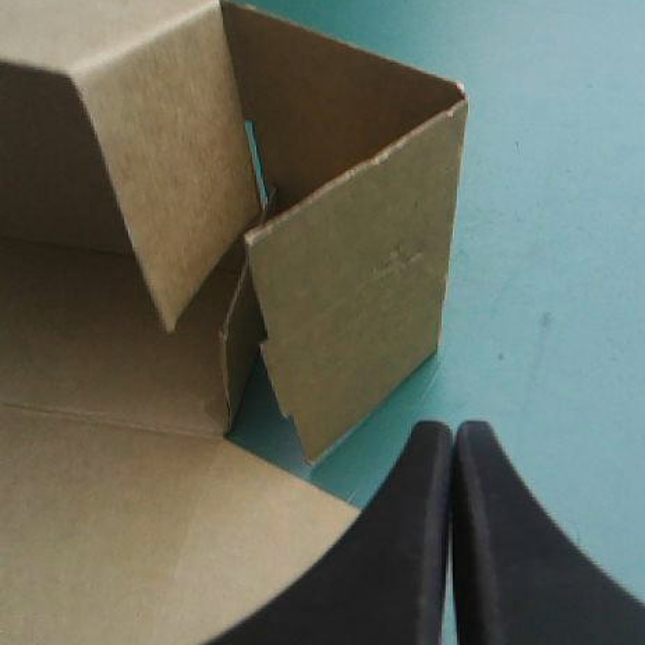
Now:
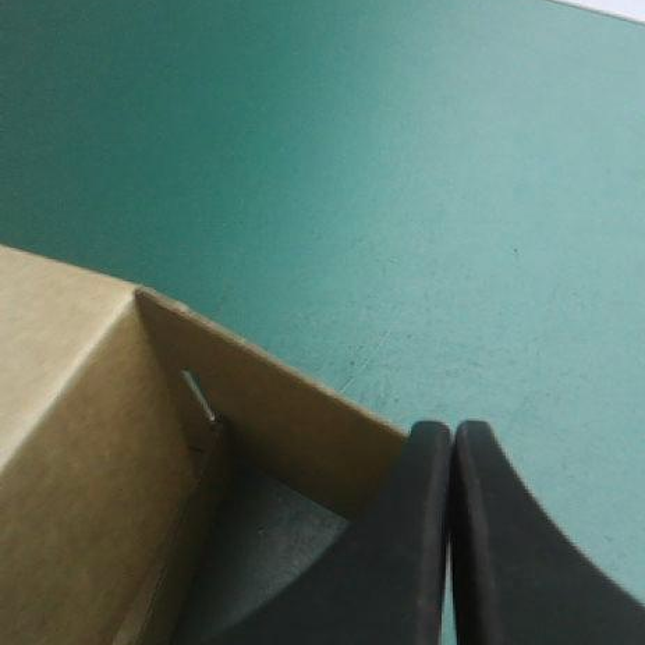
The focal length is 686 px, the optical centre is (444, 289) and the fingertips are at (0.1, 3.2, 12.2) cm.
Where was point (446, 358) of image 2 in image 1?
[465, 219]
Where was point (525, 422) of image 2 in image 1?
[533, 261]
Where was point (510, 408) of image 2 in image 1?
[519, 251]
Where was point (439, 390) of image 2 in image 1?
[460, 241]
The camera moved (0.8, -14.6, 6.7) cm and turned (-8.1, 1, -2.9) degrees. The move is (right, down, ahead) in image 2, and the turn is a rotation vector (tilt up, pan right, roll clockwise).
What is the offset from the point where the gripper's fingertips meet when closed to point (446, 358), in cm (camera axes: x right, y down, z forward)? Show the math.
Match in image 1: (465, 219)
Lens distortion: small
Corrected for the turn = (465, 219) rotated by (8.1, -1, 2.9) degrees = (459, 120)
Parallax in y = 120 - 358 = -238 px
Pixels from centre = 120 - 289 = -169 px
Depth = (focal length × move down - pixels from centre × move ahead) / parallax = (686 × (-14.6) - (-169) × 6.7) / (-238) = (-10015.6 - (-1132.3)) / (-238) = -8883.3 / (-238) = 37.3 cm
Right of the camera = (x - centre x) × depth / focal length = (446 - 444) × 37.3 / 686 = 0.1 cm
Down from the camera = (y - centre y) × depth / focal length = (358 - 289) × 37.3 / 686 = 3.8 cm
Offset = (right, down, depth) - fingertips = (0.1, 3.8, 37.3) - (0.1, 3.2, 12.2) = (0.0, 0.6, 25.1) cm
Between the fingers? no
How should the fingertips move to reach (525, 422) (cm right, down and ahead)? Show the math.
Match in image 1: (533, 261)
Lens distortion: small
Corrected for the turn = (533, 261) rotated by (8.1, -1, 2.9) degrees = (526, 167)
Parallax in y = 167 - 422 = -255 px
Pixels from centre = 167 - 289 = -122 px
Depth = (focal length × move down - pixels from centre × move ahead) / parallax = (686 × (-14.6) - (-122) × 6.7) / (-255) = (-10015.6 - (-817.4)) / (-255) = -9198.2 / (-255) = 36.1 cm
Right of the camera = (x - centre x) × depth / focal length = (525 - 444) × 36.1 / 686 = 4.3 cm
Down from the camera = (y - centre y) × depth / focal length = (422 - 289) × 36.1 / 686 = 7.0 cm
Offset = (right, down, depth) - fingertips = (4.3, 7.0, 36.1) - (0.1, 3.2, 12.2) = (4.2, 3.8, 23.9) cm
Between the fingers? no
